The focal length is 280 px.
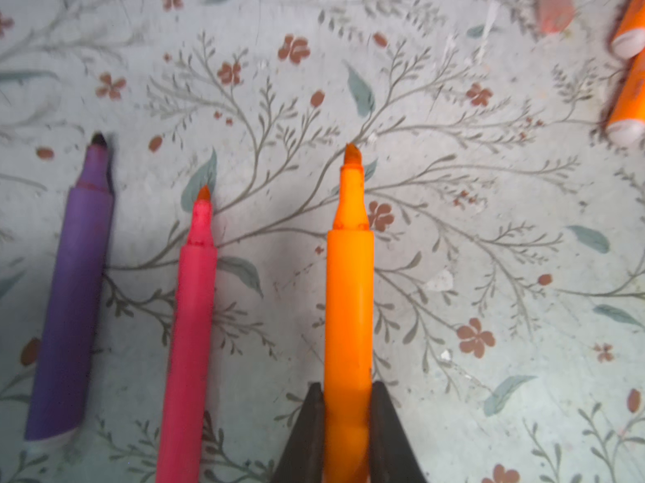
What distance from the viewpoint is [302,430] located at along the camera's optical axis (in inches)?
2.65

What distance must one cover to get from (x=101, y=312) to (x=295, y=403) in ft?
0.314

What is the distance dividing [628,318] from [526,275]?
5.9 centimetres

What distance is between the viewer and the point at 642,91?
135 mm

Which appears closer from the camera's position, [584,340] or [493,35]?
[584,340]

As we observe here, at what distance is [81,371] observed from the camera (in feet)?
0.410

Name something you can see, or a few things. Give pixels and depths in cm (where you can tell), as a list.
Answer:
- purple pen [73, 293]: 12.4 cm
- uncapped orange pen [349, 300]
- uncapped pink-red pen [191, 335]: 12.1 cm

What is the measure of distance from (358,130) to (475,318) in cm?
10.8

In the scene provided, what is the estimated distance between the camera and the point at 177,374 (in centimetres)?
11.9

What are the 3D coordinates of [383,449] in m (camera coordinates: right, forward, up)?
(0.014, 0.060, -0.042)

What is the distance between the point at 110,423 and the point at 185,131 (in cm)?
12.8

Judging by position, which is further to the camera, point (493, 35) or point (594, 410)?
point (493, 35)

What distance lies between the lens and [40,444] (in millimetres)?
115

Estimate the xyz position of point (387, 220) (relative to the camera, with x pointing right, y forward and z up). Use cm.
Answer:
(3.4, 13.9, 1.0)

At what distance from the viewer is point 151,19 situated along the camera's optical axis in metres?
0.152

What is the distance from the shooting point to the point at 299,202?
0.141 meters

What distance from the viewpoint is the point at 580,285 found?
135mm
